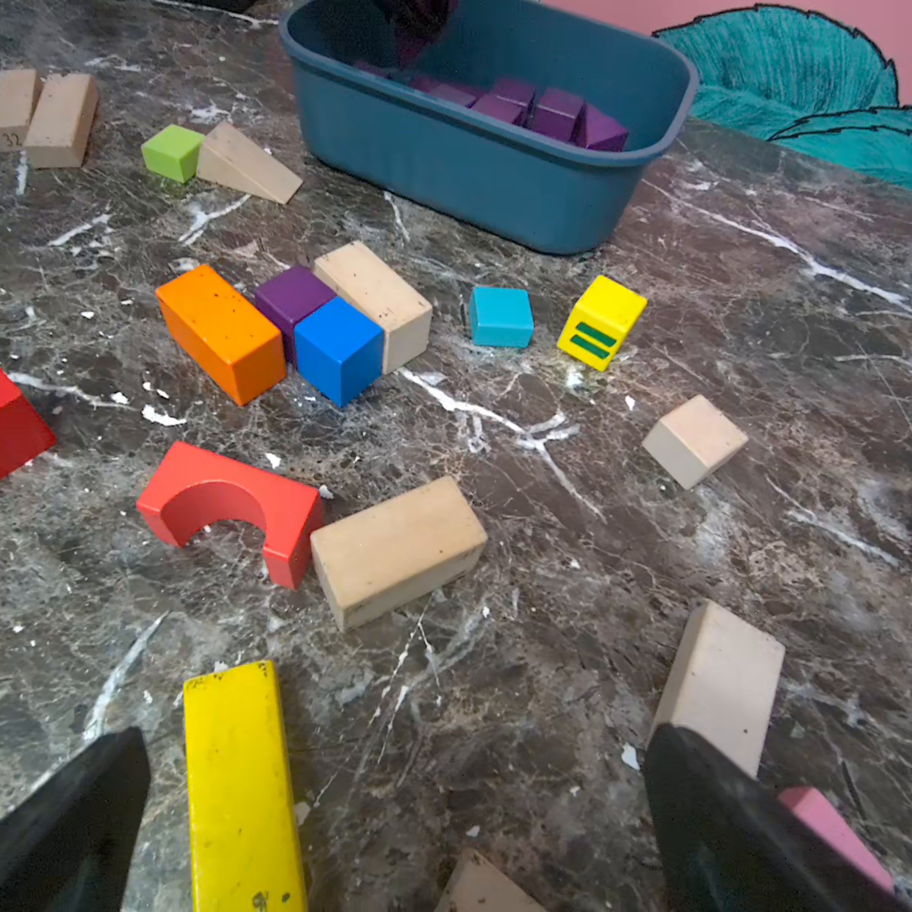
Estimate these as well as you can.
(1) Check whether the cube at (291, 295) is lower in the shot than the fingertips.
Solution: no
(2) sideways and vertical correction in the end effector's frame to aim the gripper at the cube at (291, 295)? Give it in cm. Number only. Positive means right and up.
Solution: [-4.8, 4.8]
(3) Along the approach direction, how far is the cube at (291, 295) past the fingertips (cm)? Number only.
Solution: 19.2
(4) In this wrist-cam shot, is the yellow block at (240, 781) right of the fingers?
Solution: no
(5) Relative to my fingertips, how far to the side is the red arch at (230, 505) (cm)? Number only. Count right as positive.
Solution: -6.4
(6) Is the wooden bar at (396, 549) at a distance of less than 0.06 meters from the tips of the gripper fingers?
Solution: no
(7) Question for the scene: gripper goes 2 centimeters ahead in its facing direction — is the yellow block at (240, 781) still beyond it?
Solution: yes
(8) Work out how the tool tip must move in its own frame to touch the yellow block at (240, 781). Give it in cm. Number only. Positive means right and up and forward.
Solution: [-4.6, -6.2, 3.7]
